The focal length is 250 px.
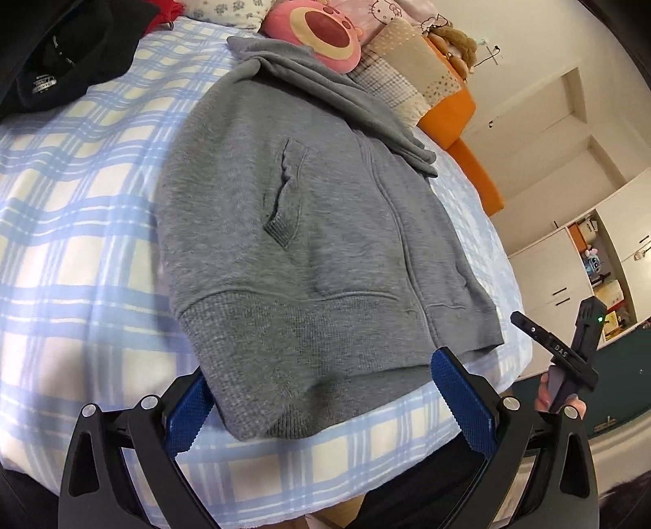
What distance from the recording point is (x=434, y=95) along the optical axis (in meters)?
0.71

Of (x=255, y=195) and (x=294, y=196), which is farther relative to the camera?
(x=294, y=196)

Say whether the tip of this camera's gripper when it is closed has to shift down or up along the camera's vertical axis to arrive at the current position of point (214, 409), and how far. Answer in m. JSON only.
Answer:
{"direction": "down", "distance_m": 0.029}

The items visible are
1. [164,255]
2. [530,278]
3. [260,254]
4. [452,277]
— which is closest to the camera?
[164,255]

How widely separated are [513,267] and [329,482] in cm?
213.1

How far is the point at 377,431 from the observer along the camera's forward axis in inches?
6.29

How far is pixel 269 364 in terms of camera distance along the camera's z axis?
103 millimetres

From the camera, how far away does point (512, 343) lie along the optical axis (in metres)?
0.48

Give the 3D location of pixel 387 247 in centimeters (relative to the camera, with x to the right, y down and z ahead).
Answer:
(5.1, -2.9, 21.0)

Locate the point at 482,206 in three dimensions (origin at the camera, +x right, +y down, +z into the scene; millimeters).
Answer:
(734, -354, 991)

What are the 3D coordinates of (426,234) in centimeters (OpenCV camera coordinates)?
(12.0, -5.6, 28.5)

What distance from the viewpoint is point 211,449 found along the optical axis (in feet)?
0.31

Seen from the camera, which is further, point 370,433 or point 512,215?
point 512,215

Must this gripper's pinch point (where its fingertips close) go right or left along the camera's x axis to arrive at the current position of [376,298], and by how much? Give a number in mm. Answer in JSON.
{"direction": "right", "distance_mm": 33}

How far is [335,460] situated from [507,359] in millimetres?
475

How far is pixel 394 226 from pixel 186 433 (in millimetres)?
231

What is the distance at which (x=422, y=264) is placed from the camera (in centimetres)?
24.6

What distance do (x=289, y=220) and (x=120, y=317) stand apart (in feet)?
0.37

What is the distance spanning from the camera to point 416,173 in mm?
385

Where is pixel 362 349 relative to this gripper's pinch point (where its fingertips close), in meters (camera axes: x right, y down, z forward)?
(0.022, 0.007, 0.019)

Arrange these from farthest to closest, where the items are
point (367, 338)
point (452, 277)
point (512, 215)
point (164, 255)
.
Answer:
point (512, 215) → point (452, 277) → point (367, 338) → point (164, 255)

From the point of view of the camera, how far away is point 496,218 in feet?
7.24

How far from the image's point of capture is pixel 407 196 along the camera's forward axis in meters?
0.32

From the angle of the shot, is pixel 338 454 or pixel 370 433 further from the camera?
pixel 370 433

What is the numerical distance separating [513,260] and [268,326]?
2165 millimetres

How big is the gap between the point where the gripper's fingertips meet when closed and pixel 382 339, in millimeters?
49

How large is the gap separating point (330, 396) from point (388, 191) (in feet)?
0.78
